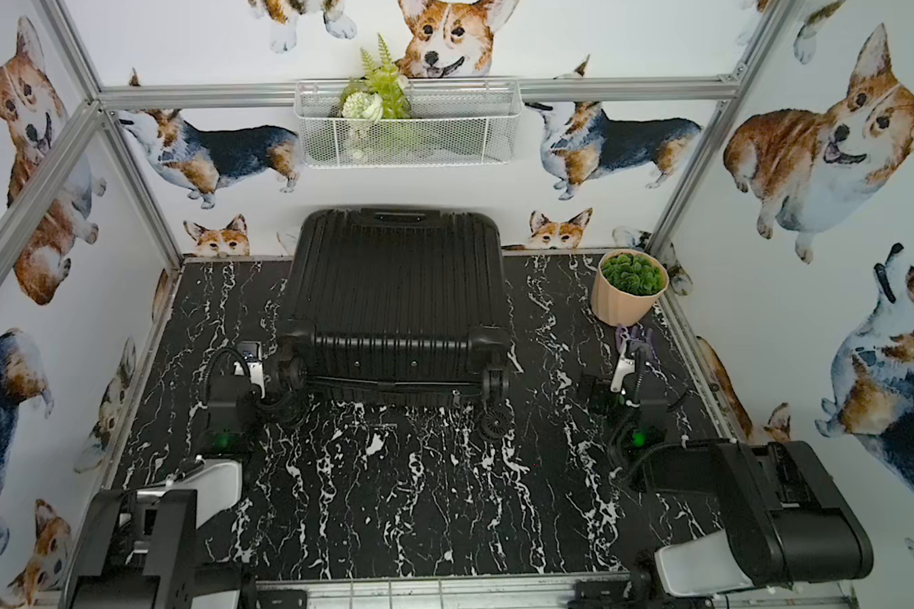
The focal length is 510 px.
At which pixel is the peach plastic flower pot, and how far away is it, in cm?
(616, 307), 103.9 cm
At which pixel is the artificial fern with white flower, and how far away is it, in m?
(364, 108), 0.844 m
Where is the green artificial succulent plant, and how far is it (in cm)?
(633, 274), 104.7 cm
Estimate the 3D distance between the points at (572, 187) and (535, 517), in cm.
71.1
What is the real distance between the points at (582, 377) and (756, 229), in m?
0.450
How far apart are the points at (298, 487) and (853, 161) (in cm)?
101.3
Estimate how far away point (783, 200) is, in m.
0.886
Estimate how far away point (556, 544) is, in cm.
81.9
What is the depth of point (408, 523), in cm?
83.9
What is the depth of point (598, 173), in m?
1.126
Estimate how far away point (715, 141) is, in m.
1.018
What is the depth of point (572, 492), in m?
0.874
